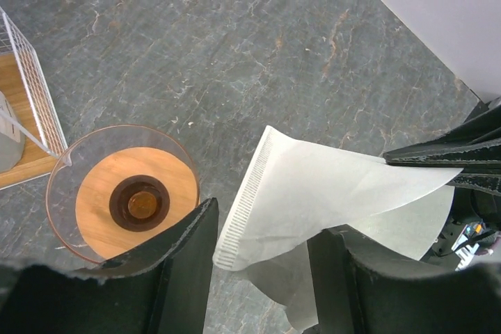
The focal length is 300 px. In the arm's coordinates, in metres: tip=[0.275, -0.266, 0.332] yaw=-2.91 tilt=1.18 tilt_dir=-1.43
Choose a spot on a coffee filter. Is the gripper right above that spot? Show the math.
Coffee filter: pixel (313, 188)
Where the gripper would land: (261, 205)
Error right in the image ≈ 0.021 m
Error up in the image ≈ 0.005 m
Image right, in the arm's axes = (cos(yaw), sin(yaw)) = (cos(-2.91), sin(-2.91)) = (-0.973, -0.230)
Image up, in the arm's axes = (-sin(yaw), cos(yaw)) = (0.230, -0.973)
Move = error right * image right + error up * image up = 0.021 * (-0.973, -0.230) + 0.005 * (0.230, -0.973) = (-0.019, -0.010) m
Target = tip + move = (0.275, -0.266) + (-0.019, -0.010) = (0.256, -0.276) m
Distance to move = sqrt((-0.019)^2 + (-0.010)^2) = 0.021 m
Lined up (within 0.02 m)? 0.021 >= 0.02, so no
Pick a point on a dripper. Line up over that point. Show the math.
Dripper: pixel (97, 202)
Where the gripper would land: (261, 205)
Error right in the image ≈ -0.131 m
Error up in the image ≈ 0.029 m
Image right, in the arm's axes = (cos(yaw), sin(yaw)) = (cos(-2.91), sin(-2.91)) = (-0.973, -0.230)
Image up, in the arm's axes = (-sin(yaw), cos(yaw)) = (0.230, -0.973)
Move = error right * image right + error up * image up = -0.131 * (-0.973, -0.230) + 0.029 * (0.230, -0.973) = (0.134, 0.002) m
Target = tip + move = (0.275, -0.266) + (0.134, 0.002) = (0.409, -0.264) m
Distance to move = sqrt(0.134^2 + 0.002^2) = 0.134 m
Lined up before the move (within 0.02 m)? 0.134 >= 0.02, so no
